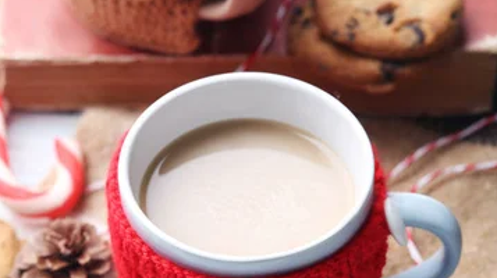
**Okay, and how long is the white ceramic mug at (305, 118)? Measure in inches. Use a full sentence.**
In real life, the white ceramic mug at (305, 118) is about 4.5 inches long.

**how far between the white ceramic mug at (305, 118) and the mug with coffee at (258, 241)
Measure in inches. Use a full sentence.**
The mug with coffee at (258, 241) lies at a distance from the white ceramic mug at (305, 118) of about 1.9 inches.

